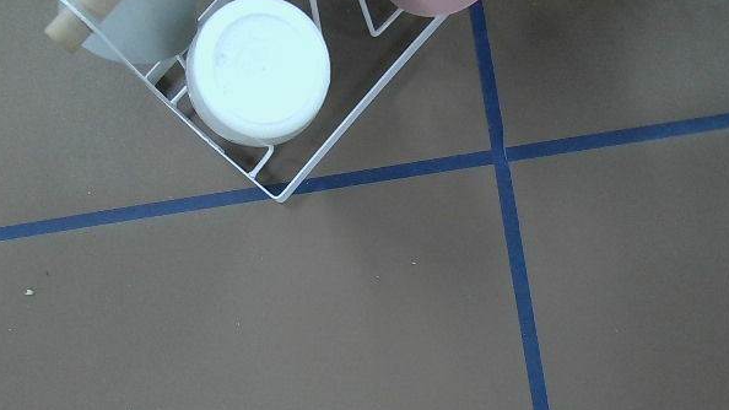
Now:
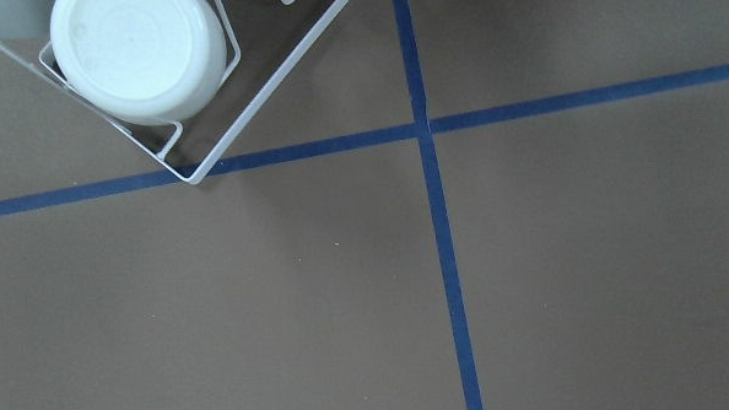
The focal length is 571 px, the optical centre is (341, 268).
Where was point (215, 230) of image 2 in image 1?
[298, 245]
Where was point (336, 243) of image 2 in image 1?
[413, 261]
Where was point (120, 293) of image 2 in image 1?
[207, 301]
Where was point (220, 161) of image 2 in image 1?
[305, 181]
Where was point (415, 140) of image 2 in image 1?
[492, 167]
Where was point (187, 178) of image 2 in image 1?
[275, 196]
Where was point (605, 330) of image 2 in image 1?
[675, 356]
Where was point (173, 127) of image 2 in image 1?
[265, 148]
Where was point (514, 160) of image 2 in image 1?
[588, 188]
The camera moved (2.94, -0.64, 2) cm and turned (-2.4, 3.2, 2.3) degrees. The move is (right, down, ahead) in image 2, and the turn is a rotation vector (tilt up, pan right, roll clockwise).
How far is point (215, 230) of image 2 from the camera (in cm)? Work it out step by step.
Same point in image 1: (298, 245)
Lens distortion: small
Without the rotation = (298, 245) rotated by (2.4, -3.2, -2.3) degrees = (264, 223)
Parallax in x = 264 - 215 = 49 px
Pixels from centre = 264 - 341 = -77 px
Depth = (focal length * move right - pixels from centre * move ahead) / parallax = (571 * 2.94 - (-77) * 2) / 49 = (1678.74 - (-154)) / 49 = 1832.74 / 49 = 37.4 cm
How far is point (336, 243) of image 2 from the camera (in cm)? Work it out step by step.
Same point in image 1: (413, 261)
Lens distortion: small
Without the rotation = (413, 261) rotated by (2.4, -3.2, -2.3) degrees = (380, 235)
Parallax in x = 380 - 336 = 44 px
Pixels from centre = 380 - 341 = 39 px
Depth = (focal length * move right - pixels from centre * move ahead) / parallax = (571 * 2.94 - 39 * 2) / 44 = (1678.74 - 78) / 44 = 1600.74 / 44 = 36.4 cm
